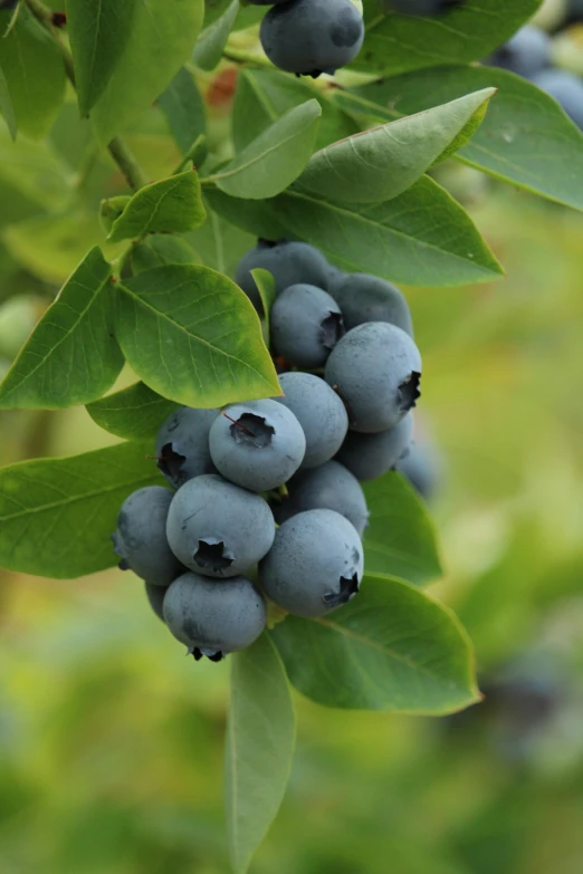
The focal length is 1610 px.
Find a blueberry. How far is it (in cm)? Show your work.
Position in the image: (313, 564)
Opposite edges: (284, 608), (344, 518)
Apparent size = √((344 - 284)² + (608 - 518)²) = 108 px
True size ≈ 1.5 cm
Distance = focal length × true size / apparent size = 1610 × 1.5 / 108 = 22.4 cm
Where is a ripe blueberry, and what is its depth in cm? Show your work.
Position in the image: (375, 375)
Opposite edges: (373, 322), (378, 430)
Apparent size = √((378 - 373)² + (430 - 322)²) = 108 px
True size ≈ 1.6 cm
Distance = focal length × true size / apparent size = 1610 × 1.6 / 108 = 23.9 cm
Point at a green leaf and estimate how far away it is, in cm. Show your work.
Position in the image: (376, 232)
Opposite edges: (211, 205), (493, 255)
Apparent size = √((493 - 211)² + (255 - 205)²) = 286 px
True size ≈ 4.3 cm
Distance = focal length × true size / apparent size = 1610 × 4.3 / 286 = 24.2 cm
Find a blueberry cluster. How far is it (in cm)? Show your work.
Position in the image: (280, 461)
Opposite edges: (187, 645), (374, 277)
Apparent size = √((374 - 187)² + (645 - 277)²) = 413 px
True size ≈ 5.9 cm
Distance = focal length × true size / apparent size = 1610 × 5.9 / 413 = 23.0 cm
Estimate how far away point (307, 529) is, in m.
0.228
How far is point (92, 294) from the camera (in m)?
0.233
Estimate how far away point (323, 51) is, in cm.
24.2
